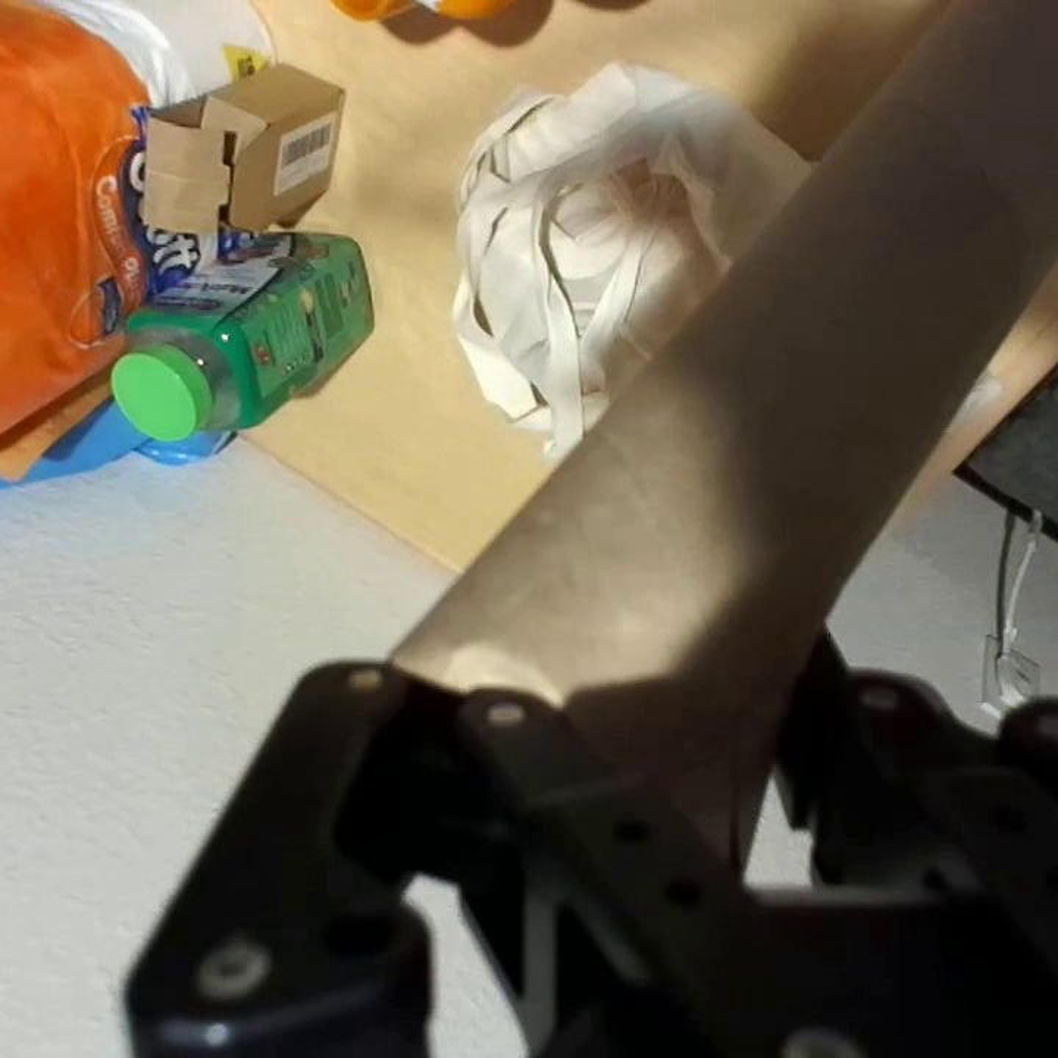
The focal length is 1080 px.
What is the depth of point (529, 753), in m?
0.115
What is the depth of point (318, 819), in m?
0.102
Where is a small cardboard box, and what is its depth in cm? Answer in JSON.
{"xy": [243, 144], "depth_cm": 64.4}
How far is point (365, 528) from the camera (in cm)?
91.8
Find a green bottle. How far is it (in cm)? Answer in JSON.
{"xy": [250, 332], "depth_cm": 65.7}
